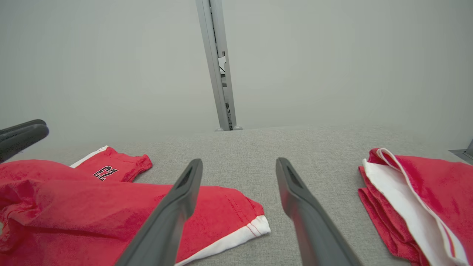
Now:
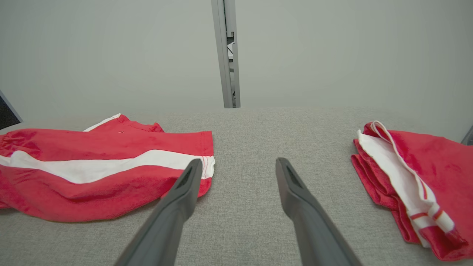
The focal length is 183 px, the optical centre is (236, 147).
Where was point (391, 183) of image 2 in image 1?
[408, 228]
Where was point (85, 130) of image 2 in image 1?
[71, 165]
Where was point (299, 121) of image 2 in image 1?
[297, 145]
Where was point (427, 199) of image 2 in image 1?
[454, 256]
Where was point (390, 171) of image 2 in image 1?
[405, 212]
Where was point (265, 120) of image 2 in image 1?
[261, 146]
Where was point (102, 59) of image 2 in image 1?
[93, 85]
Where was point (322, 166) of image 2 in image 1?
[325, 203]
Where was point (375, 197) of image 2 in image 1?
[390, 244]
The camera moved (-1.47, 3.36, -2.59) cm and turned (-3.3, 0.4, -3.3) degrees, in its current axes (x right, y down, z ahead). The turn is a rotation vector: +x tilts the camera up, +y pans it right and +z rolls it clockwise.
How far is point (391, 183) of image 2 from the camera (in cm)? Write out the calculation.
In image 1: (408, 228)
Lens distortion: too large to triangulate
Depth by eye ≈ 18.0 cm
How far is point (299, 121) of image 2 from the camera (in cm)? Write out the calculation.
In image 1: (297, 145)
Lens distortion: small
Corrected for the turn = (297, 145) rotated by (3.3, -0.4, 3.3) degrees = (296, 138)
Parallax in y = 138 − 121 = 17 px
Pixels from centre = 138 − 147 = -9 px
Depth = (focal length × move down − pixels from centre × move ahead) / parallax = (183 × 3.36 − (-9) × (-2.59)) / 17 = (614.88 − 23.31) / 17 = 591.57 / 17 = 34.8 cm
